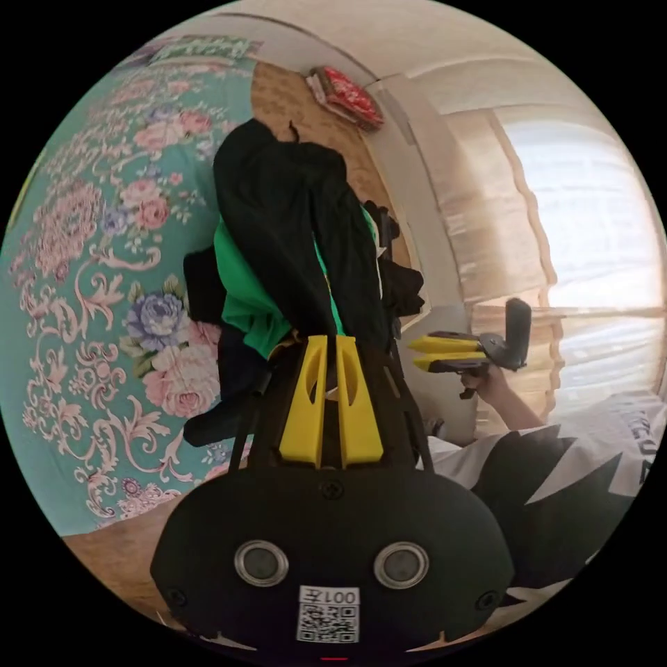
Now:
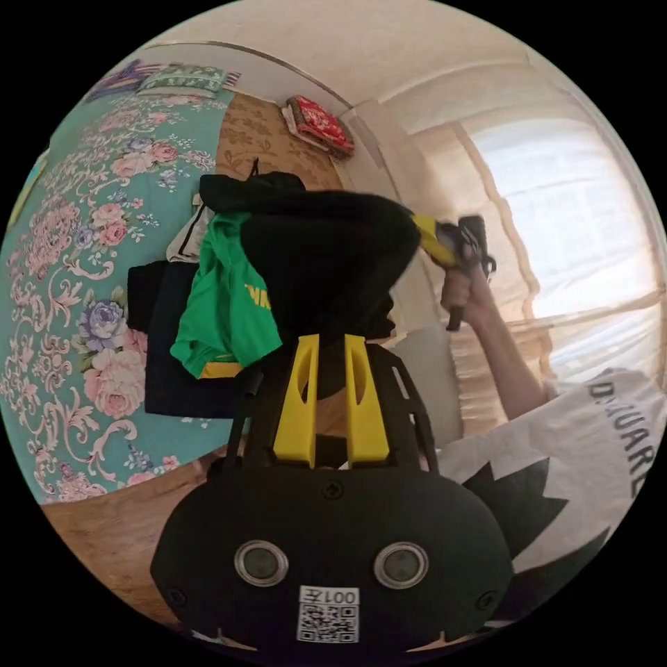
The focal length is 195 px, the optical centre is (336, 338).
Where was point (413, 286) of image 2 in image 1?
[439, 266]
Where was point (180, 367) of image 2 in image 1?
[257, 356]
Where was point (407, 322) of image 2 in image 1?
[431, 300]
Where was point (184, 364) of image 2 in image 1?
[260, 352]
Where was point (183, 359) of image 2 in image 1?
[257, 347]
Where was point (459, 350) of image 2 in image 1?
[478, 329]
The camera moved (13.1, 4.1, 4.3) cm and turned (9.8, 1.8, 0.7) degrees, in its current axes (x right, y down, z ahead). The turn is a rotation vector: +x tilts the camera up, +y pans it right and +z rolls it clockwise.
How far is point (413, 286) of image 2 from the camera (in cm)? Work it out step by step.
Same point in image 1: (439, 266)
Lens distortion: too large to triangulate
Estimated depth ~ 103.9 cm
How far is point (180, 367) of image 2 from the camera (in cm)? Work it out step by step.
Same point in image 1: (257, 356)
Lens distortion: too large to triangulate
Estimated depth ~ 30.5 cm
